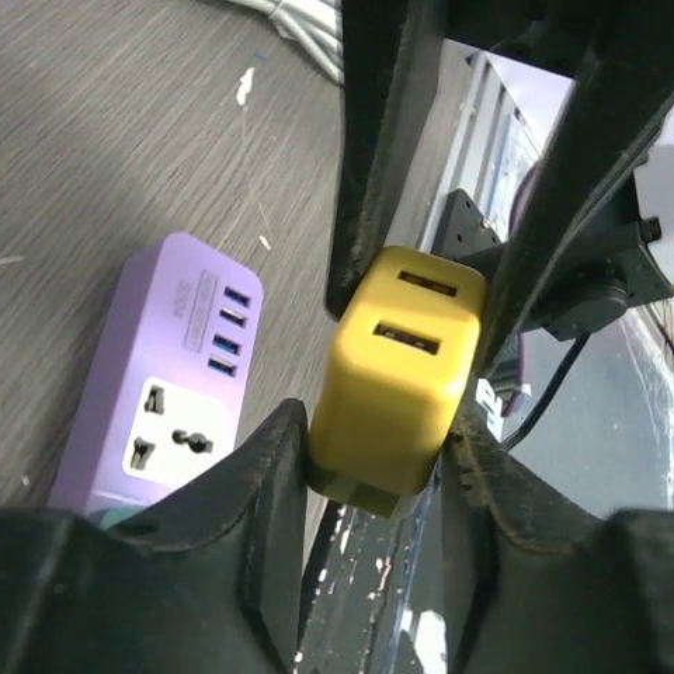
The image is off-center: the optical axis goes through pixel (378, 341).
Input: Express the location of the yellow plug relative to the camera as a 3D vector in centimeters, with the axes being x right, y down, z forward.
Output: 0.5, 0.0, 11.4
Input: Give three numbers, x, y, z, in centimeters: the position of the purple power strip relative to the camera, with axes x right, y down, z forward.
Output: -7.6, 3.2, 20.5
